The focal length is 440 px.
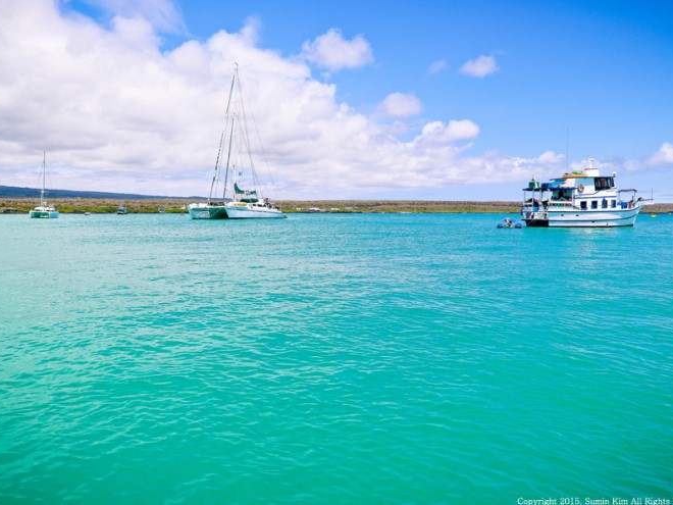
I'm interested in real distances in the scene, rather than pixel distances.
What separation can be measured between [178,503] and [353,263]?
125ft

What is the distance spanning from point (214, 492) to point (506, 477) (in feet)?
22.3

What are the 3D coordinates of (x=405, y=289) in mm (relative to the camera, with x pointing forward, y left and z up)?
(32651, -5134, -2763)

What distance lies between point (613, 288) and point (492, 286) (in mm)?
9082

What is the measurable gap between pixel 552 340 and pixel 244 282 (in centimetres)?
2310

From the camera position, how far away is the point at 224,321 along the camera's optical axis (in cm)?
2322

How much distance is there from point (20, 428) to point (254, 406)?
6.50 metres

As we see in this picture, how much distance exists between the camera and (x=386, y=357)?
18.0 meters

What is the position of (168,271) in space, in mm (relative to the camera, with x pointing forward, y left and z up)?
(40113, 15523, -1812)

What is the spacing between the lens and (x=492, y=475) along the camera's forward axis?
10445mm

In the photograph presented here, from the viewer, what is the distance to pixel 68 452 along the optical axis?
11.1 meters

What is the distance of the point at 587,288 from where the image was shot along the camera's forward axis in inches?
1316

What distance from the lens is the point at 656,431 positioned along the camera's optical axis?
1252 centimetres

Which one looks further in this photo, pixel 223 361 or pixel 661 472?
pixel 223 361

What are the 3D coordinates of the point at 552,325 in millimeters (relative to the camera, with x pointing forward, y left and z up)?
(22904, -11265, -3850)

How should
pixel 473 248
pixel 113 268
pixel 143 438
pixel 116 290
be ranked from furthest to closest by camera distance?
1. pixel 473 248
2. pixel 113 268
3. pixel 116 290
4. pixel 143 438

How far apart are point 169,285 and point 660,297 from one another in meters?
35.2

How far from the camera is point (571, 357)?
1818 cm

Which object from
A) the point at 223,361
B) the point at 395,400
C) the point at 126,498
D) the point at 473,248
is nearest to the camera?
the point at 126,498

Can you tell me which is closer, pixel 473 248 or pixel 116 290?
pixel 116 290

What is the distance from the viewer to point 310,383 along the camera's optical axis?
15.3 meters

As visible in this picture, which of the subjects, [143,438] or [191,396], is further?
[191,396]

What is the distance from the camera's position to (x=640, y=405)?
13.9 metres
